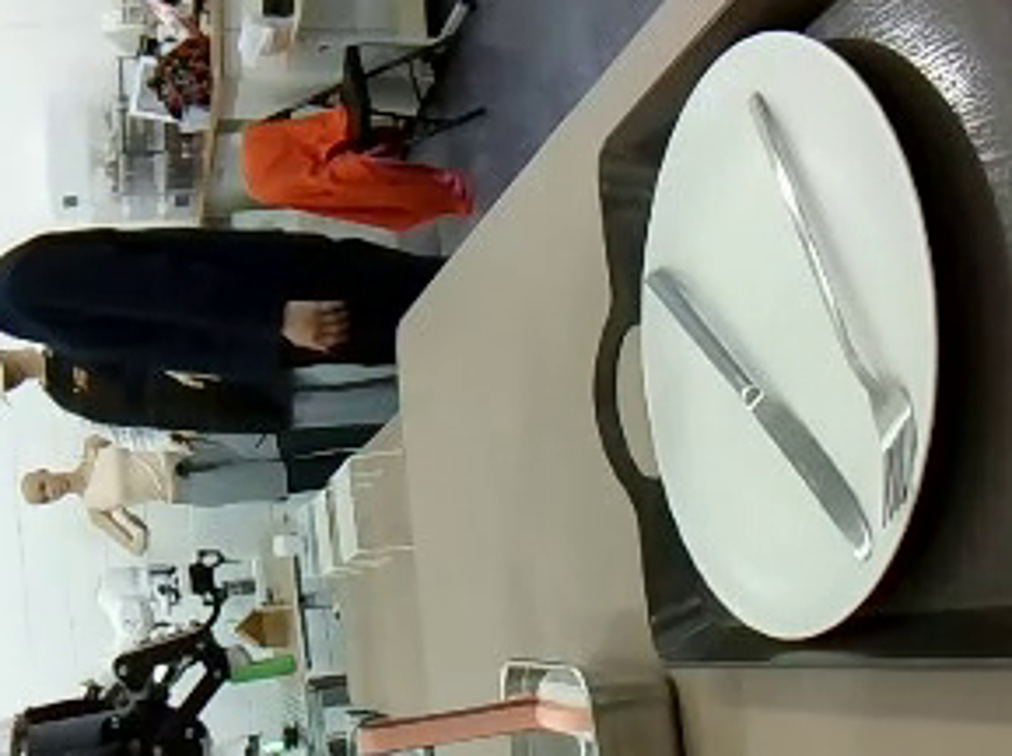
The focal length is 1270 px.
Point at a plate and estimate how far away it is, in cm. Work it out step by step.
Pixel: (761, 537)
Opposite edges: (789, 33), (789, 638)
Apparent size = 638 - 33 = 605 px
True size: about 25.6 cm
Depth = focal length * true size / apparent size = 1270 * 25.6 / 605 = 53.7 cm
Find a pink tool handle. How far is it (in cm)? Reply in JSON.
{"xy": [513, 715], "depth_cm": 75.0}
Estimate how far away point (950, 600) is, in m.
0.461
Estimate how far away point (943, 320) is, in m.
0.446
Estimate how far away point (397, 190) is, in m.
4.116
